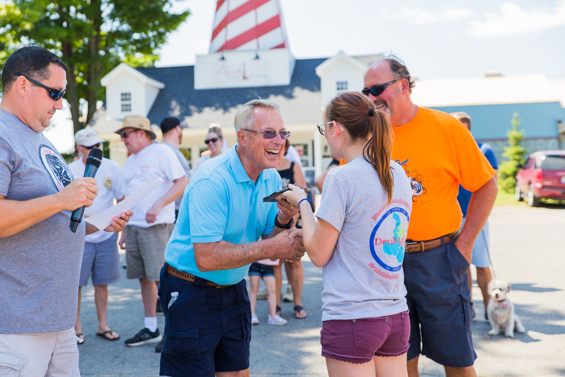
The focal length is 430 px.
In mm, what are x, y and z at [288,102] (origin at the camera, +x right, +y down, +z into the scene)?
(294, -4284, 21312)

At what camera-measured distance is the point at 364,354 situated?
1996mm

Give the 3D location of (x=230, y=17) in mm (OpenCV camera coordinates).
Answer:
(-2776, -9082, 22812)

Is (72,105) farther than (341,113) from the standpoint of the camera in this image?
Yes

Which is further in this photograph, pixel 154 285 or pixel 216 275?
pixel 154 285

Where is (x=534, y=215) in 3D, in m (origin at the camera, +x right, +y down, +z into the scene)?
(8.29, 0.89, 14.15)

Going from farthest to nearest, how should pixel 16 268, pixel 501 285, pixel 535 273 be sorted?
pixel 535 273
pixel 501 285
pixel 16 268

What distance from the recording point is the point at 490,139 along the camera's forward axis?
32.5 meters

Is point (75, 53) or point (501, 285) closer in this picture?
point (501, 285)

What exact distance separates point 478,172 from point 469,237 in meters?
0.43

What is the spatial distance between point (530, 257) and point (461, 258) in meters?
6.57

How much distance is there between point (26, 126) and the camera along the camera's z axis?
6.71 ft

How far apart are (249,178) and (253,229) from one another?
1.06 feet

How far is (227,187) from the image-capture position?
2309 millimetres

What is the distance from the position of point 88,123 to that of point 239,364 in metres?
23.9

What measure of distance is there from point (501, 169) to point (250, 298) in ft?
66.9

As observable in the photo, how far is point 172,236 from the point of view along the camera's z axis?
252cm

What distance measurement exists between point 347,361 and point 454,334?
3.30ft

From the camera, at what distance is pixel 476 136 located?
33.0 m

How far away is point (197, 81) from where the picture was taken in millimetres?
23016

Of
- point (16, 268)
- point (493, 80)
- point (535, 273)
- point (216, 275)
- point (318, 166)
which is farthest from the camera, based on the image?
point (493, 80)

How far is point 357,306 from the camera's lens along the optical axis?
1998 millimetres

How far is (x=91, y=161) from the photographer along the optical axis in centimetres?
218
